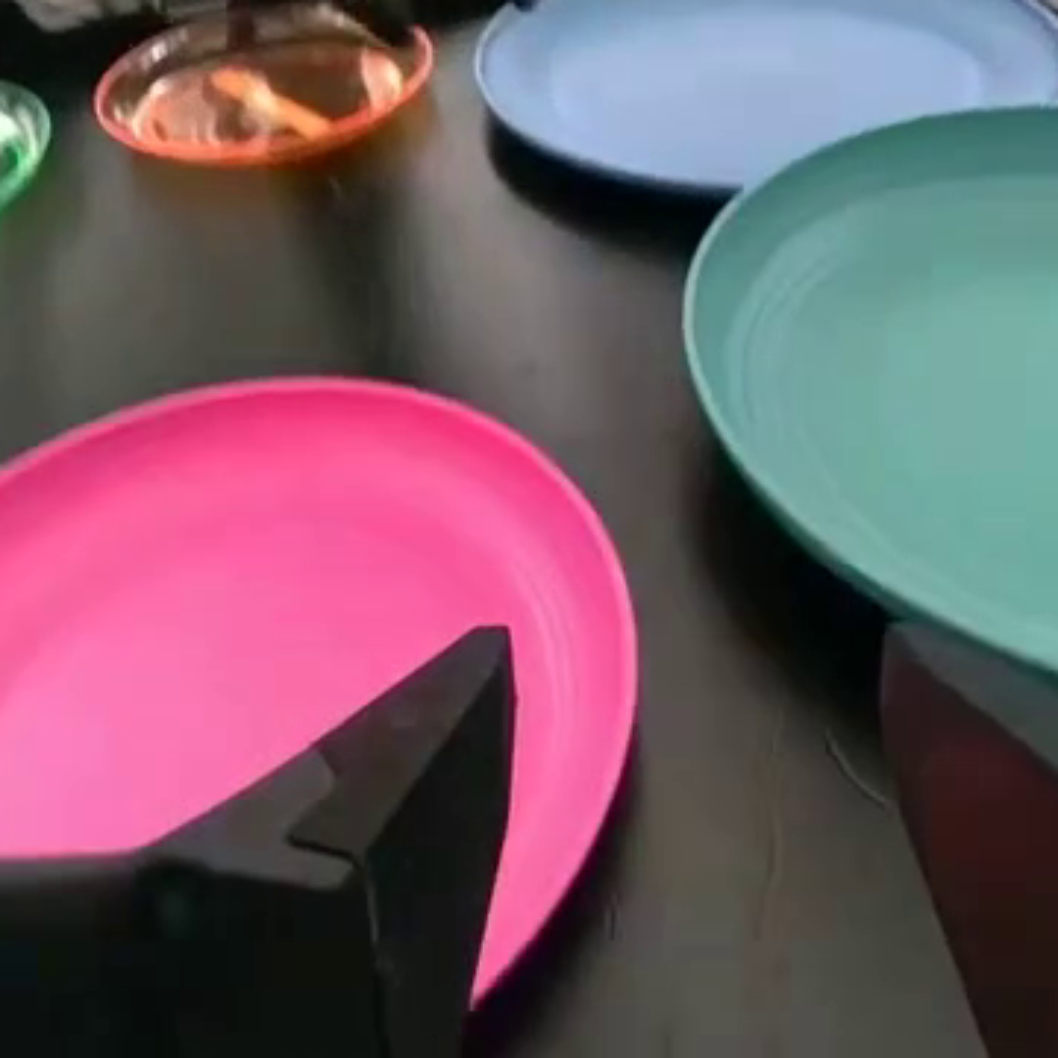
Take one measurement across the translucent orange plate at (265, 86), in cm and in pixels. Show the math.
Actual size ~ 16.3 cm
Opposite edges: (94, 99), (428, 74)
Size in pixels = sqrt((428 - 94)**2 + (99 - 74)**2) = 335 px
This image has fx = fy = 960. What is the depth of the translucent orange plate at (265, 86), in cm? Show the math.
Depth = focal length * actual size / size in pixels = 960 * 16.3 / 335 = 46.7 cm
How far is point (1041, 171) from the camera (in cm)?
35.4
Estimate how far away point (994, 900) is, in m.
0.08
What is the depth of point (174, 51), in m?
0.49
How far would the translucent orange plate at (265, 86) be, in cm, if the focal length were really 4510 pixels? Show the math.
Depth = focal length * actual size / size in pixels = 4510 * 16.3 / 335 = 219.4 cm
